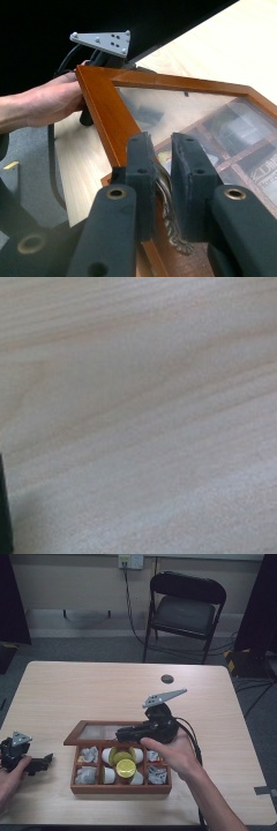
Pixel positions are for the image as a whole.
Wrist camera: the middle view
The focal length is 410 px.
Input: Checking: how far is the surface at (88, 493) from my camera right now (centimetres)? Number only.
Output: 10.5
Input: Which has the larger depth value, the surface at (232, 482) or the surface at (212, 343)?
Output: surface at (212, 343)
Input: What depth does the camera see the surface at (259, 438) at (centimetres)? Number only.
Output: 10.9
